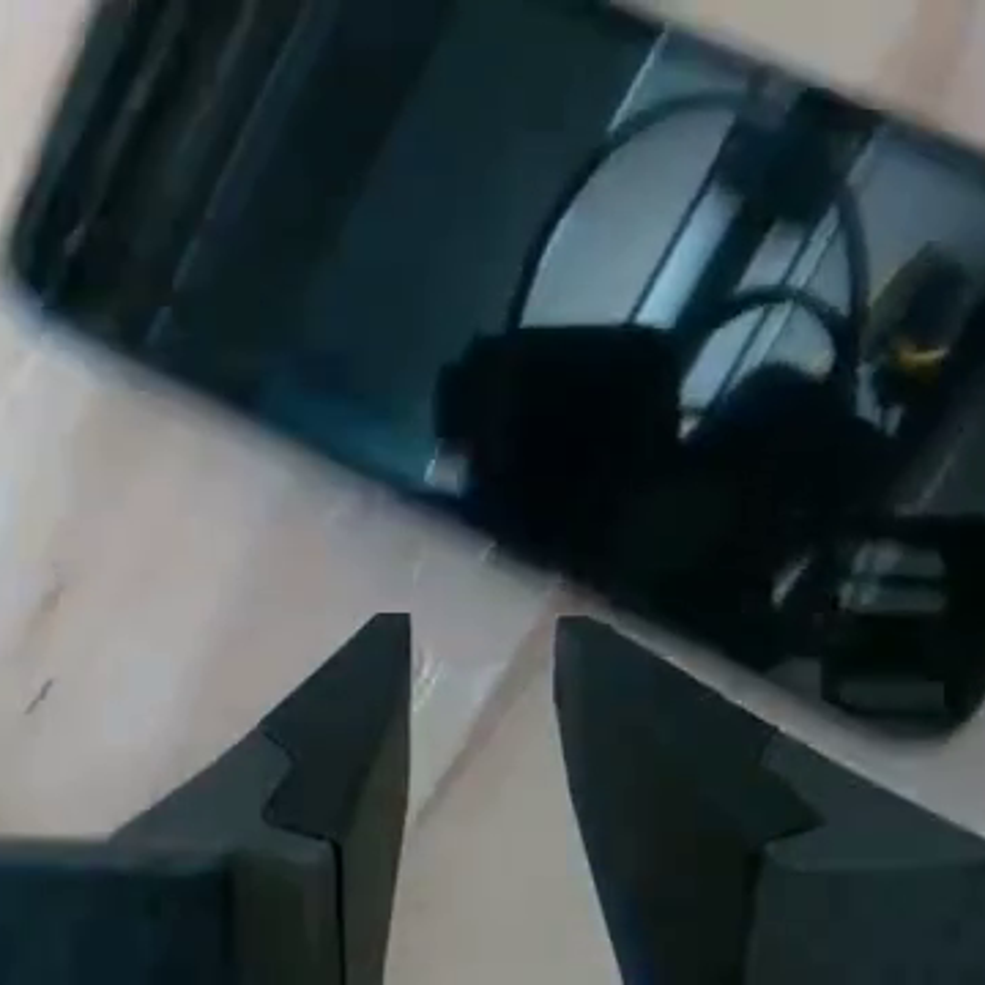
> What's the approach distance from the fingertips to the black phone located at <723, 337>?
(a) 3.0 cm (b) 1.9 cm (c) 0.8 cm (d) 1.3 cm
(a)
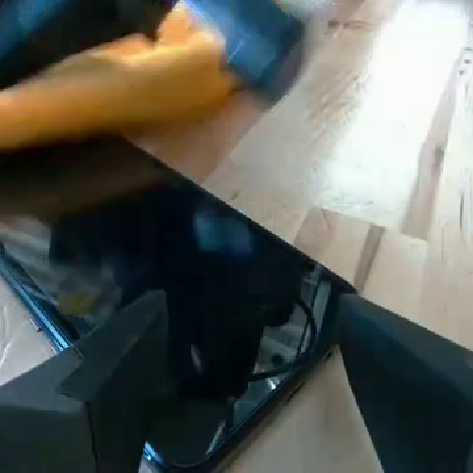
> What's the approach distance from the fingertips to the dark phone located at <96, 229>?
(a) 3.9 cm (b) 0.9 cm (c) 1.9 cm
(a)
